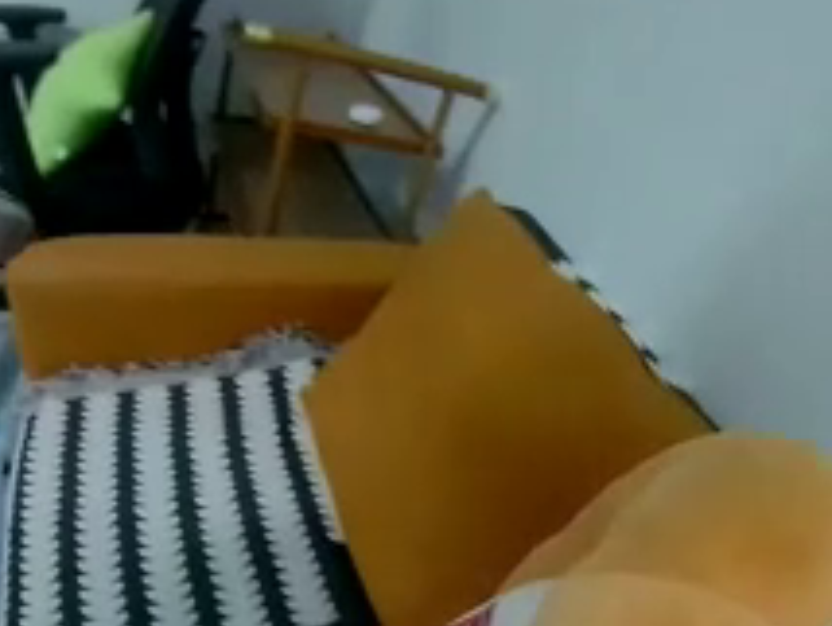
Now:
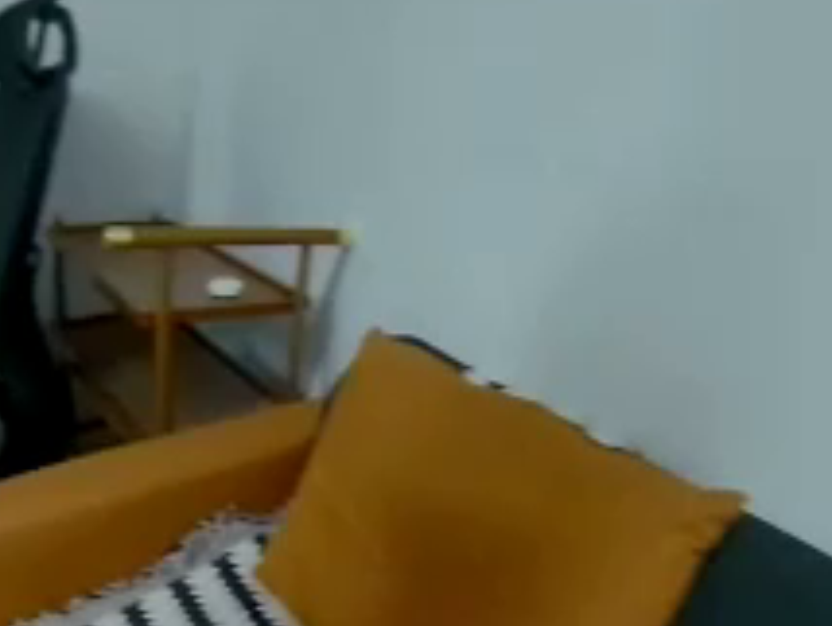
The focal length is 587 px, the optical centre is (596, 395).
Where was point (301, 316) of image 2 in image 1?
[431, 161]
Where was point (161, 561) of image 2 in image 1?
[220, 354]
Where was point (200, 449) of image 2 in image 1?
[286, 259]
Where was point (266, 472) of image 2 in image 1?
[338, 300]
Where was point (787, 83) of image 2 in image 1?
out of view
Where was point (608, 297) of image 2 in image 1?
[720, 217]
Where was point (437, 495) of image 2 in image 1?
[470, 366]
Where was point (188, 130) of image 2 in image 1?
out of view
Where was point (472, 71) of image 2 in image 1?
out of view
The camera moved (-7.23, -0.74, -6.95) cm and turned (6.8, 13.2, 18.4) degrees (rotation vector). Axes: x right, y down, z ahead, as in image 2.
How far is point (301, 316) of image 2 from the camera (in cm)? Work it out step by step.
Same point in image 1: (431, 161)
Lens distortion: too large to triangulate
Estimated depth ~ 89.2 cm
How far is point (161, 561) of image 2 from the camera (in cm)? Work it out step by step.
Same point in image 1: (220, 354)
Lens distortion: too large to triangulate
Estimated depth ~ 63.6 cm
